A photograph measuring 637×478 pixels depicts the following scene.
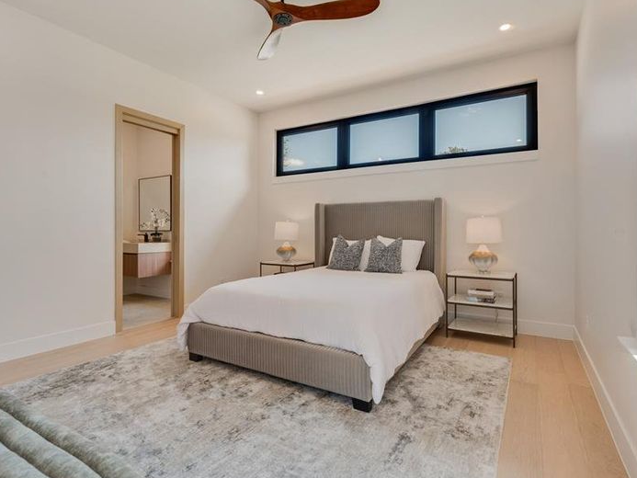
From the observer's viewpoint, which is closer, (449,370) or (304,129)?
(449,370)

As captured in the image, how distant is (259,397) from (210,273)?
2.70m

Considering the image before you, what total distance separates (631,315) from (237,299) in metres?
2.29

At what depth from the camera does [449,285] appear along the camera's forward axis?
361 centimetres

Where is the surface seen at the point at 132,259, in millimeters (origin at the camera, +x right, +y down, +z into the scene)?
(-2446, 269, 4609)

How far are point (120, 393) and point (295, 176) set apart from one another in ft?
11.0

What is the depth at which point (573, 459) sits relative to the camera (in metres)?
1.49

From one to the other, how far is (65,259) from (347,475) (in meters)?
3.12

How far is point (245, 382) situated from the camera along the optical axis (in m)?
2.37

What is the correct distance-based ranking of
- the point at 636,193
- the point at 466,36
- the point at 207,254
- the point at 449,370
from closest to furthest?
the point at 636,193, the point at 449,370, the point at 466,36, the point at 207,254

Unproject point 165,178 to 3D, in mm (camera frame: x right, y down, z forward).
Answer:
(-2319, -931, 5262)

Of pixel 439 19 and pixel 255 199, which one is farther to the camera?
pixel 255 199

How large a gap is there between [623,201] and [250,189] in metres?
4.47

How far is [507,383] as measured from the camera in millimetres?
2242

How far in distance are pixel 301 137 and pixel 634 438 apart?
15.2 feet

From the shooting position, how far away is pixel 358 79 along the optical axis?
3.94 meters

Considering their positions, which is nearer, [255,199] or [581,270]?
[581,270]

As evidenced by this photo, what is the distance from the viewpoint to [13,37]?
289 cm

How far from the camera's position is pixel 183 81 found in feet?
13.6

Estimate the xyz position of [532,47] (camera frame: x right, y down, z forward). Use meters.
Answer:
(2.13, -1.90, 3.13)

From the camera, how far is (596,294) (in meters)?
2.13

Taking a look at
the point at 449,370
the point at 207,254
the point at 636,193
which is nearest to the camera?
the point at 636,193

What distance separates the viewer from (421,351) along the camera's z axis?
2.87 meters
